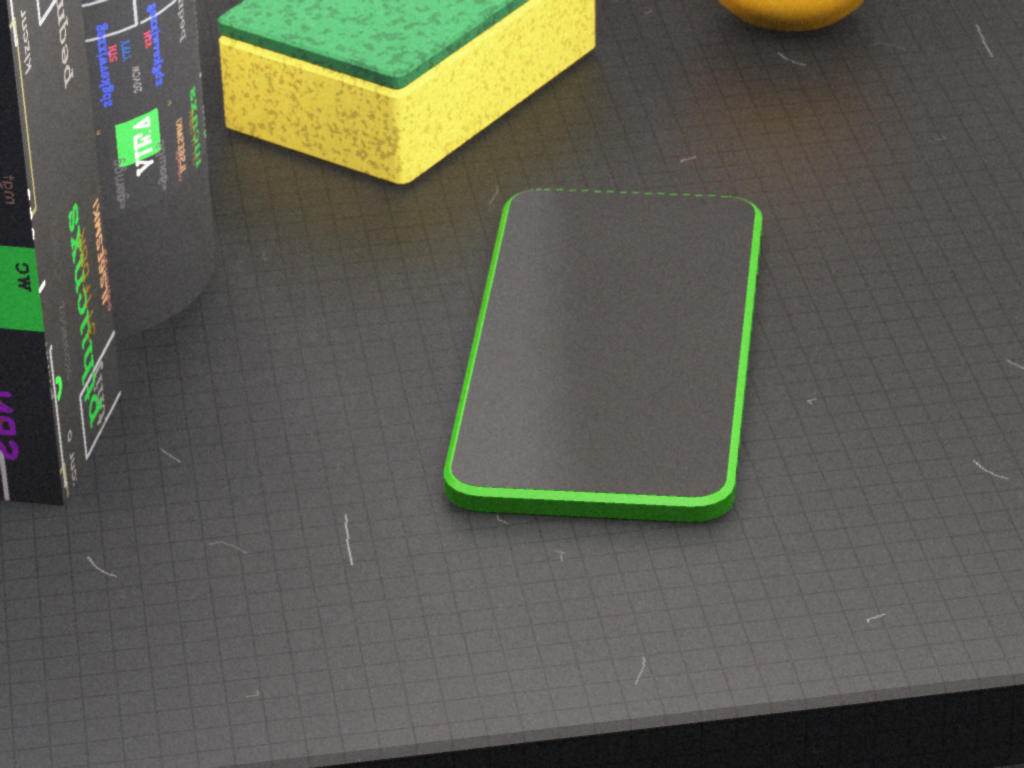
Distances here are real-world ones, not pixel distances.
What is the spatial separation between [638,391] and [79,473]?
15.5cm

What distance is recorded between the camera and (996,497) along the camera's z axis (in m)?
0.920

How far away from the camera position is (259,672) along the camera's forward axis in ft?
2.832

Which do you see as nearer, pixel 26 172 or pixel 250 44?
pixel 26 172

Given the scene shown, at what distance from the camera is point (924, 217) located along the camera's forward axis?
104.3 cm

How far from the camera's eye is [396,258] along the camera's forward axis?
102.9cm

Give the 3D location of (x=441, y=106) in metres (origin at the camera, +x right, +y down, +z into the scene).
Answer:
(-0.022, -0.086, 1.065)

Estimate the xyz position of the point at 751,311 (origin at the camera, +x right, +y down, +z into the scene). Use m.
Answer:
(0.069, -0.021, 0.987)

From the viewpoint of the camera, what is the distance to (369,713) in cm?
84.9

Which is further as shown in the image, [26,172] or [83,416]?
[83,416]

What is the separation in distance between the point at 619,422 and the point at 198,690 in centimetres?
15.0

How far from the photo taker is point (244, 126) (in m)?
1.089

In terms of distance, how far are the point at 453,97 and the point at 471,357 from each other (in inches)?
5.09

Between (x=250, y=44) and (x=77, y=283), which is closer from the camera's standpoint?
(x=77, y=283)

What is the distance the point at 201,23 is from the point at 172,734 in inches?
14.87

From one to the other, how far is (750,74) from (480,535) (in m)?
0.267

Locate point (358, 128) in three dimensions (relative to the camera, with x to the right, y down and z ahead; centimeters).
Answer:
(-4.7, -7.9, 106.0)

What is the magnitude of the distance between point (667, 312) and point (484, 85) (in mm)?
133

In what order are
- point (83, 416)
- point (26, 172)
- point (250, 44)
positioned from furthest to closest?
point (250, 44), point (83, 416), point (26, 172)

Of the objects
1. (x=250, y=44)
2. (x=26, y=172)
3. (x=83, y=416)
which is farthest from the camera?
(x=250, y=44)

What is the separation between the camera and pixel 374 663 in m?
0.865

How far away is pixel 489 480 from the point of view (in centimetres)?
91.7

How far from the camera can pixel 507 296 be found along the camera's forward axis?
0.994 metres
